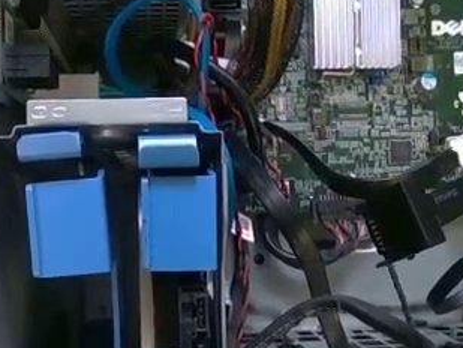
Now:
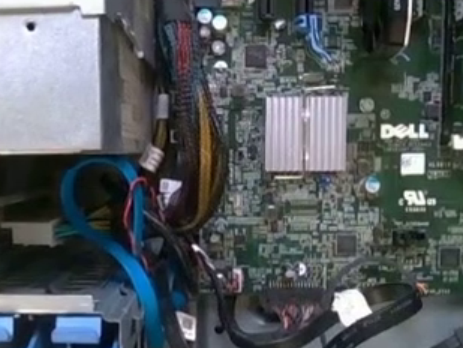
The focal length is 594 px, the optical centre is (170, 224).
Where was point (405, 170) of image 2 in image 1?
[458, 69]
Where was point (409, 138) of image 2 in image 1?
[461, 35]
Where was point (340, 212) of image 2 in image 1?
[393, 116]
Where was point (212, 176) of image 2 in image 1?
[285, 23]
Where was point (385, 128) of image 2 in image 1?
[436, 24]
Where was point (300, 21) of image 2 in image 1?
out of view
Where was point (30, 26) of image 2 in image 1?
out of view
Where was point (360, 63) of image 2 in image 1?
out of view
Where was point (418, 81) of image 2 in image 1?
out of view
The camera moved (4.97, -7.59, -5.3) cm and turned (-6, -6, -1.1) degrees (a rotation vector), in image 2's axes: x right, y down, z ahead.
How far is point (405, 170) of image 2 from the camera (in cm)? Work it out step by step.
Same point in image 1: (458, 69)
Lens distortion: small
Without the rotation = (458, 69) rotated by (6, 6, 1.1) degrees = (555, -5)
Disparity in y = -5 − 170 = -175 px
Pixels from centre = -5 − 224 = -229 px
Depth = (focal length × move down − pixels from centre × move ahead) / disparity = (594 × (-7.59) − (-229) × (-5.3)) / (-175) = (-4508.46 − 1213.7) / (-175) = -5722.16 / (-175) = 32.7 cm
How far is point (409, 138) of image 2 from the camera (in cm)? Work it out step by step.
Same point in image 1: (461, 35)
Lens distortion: small
Without the rotation = (461, 35) rotated by (6, 6, 1.1) degrees = (562, -44)
Disparity in y = -44 − 138 = -182 px
Pixels from centre = -44 − 224 = -268 px
Depth = (focal length × move down − pixels from centre × move ahead) / disparity = (594 × (-7.59) − (-268) × (-5.3)) / (-182) = (-4508.46 − 1420.4) / (-182) = -5928.86 / (-182) = 32.6 cm
